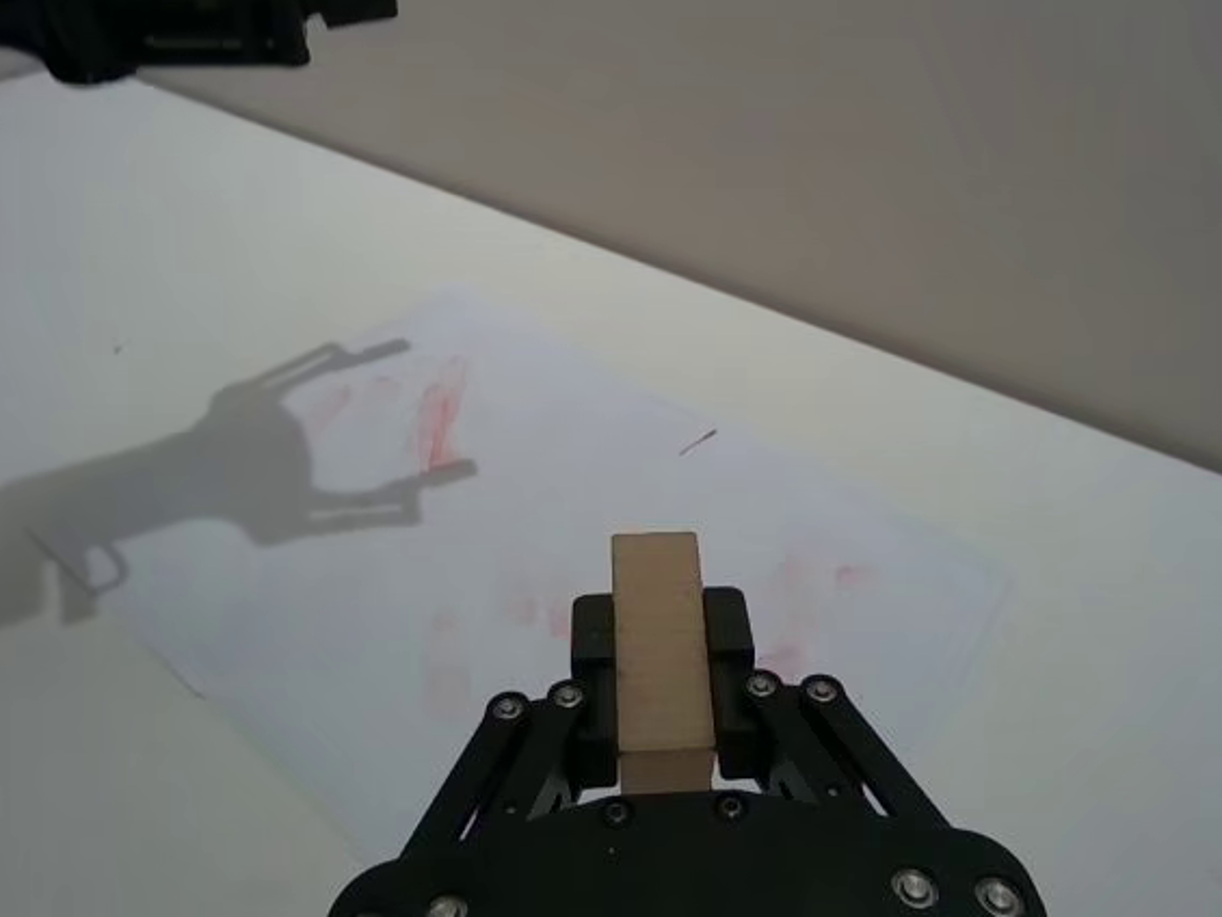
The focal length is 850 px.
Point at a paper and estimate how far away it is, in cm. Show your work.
Position in the image: (357, 559)
Endpoints: (362, 858), (617, 379)
Size in pixels = sqrt((617 - 362)**2 + (858 - 379)**2) = 543 px
Real size ~ 20.8 cm
Depth = focal length * real size / size in pixels = 850 * 20.8 / 543 = 32.6 cm
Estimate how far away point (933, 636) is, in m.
0.296
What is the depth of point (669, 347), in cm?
40.4
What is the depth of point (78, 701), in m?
0.268
